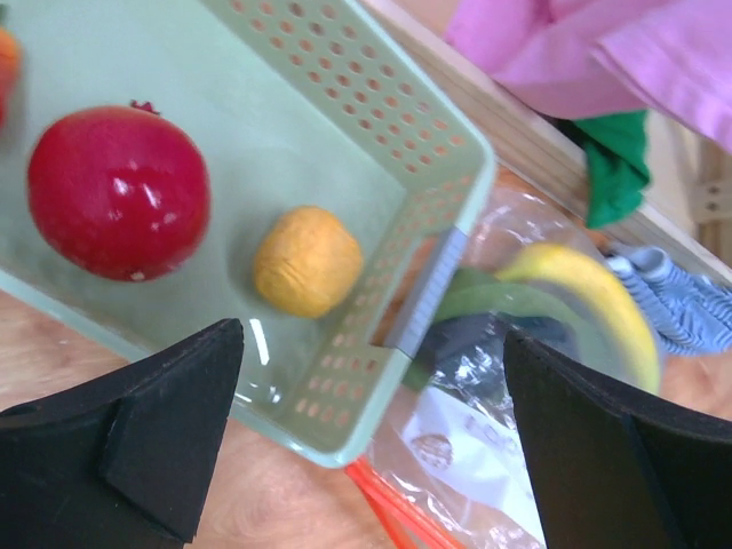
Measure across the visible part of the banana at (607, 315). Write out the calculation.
Physical span ≈ 13.8 cm
Endpoints: (521, 249), (658, 355)
Apparent span = √((658 - 521)² + (355 - 249)²) = 173 px
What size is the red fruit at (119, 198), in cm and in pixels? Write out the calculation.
Physical span ≈ 7.0 cm
Endpoints: (115, 107), (123, 280)
Apparent span = √((123 - 115)² + (280 - 107)²) = 173 px
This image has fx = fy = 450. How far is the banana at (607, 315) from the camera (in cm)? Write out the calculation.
Depth = focal length · physical span / apparent span = 450 · 13.8 / 173 = 35.9 cm
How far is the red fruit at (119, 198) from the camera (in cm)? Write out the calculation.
Depth = focal length · physical span / apparent span = 450 · 7.0 / 173 = 18.2 cm
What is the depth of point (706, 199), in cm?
54.9
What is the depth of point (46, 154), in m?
0.167
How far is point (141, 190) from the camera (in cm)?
17.1
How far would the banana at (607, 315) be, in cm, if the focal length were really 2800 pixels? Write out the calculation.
Depth = focal length · physical span / apparent span = 2800 · 13.8 / 173 = 223.4 cm
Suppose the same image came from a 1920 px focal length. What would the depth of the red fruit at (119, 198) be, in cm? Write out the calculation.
Depth = focal length · physical span / apparent span = 1920 · 7.0 / 173 = 77.7 cm
